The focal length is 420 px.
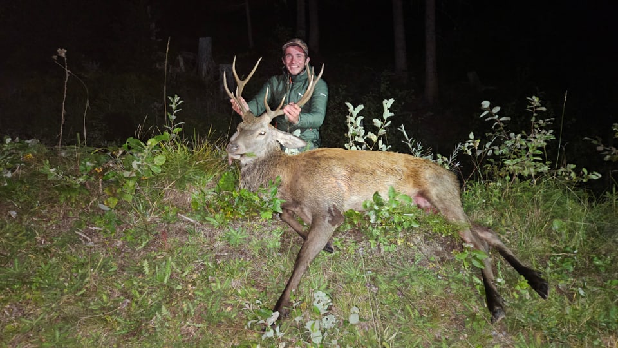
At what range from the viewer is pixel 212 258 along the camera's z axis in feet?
12.4

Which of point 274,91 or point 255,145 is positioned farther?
point 274,91

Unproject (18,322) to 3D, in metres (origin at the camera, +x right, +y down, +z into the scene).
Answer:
(-2.14, 1.10, 3.13)

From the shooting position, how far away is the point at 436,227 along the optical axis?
4102mm

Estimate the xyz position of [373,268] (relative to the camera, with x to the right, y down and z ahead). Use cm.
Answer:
(58, 85, 382)

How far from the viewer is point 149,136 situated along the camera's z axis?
9.60m

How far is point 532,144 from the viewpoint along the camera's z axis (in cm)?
488

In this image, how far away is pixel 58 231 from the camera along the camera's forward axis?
154 inches

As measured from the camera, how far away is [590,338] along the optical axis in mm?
3330

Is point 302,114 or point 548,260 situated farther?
point 302,114

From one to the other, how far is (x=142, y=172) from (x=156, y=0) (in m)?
21.0

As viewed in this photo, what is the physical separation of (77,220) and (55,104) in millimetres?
10485

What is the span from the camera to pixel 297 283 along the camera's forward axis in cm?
347

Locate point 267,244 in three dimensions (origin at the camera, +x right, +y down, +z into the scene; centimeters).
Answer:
(-39, 66, 397)

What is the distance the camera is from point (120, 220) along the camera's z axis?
399 cm

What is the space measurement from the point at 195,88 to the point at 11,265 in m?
11.8

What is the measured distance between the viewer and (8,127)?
11.3m

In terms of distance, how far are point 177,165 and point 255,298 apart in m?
1.84

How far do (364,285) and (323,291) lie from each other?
1.16 ft

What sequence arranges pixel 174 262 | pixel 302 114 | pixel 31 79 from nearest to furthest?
pixel 174 262 → pixel 302 114 → pixel 31 79

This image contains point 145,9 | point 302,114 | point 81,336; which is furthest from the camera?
point 145,9

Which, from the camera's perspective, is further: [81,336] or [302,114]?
[302,114]

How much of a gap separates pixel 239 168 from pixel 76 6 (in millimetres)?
14353
